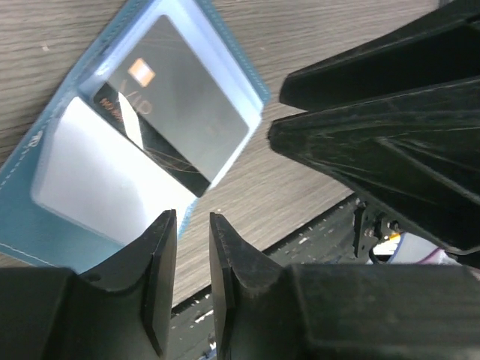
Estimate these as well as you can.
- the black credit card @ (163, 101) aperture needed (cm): 5.5
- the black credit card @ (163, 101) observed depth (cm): 16.1
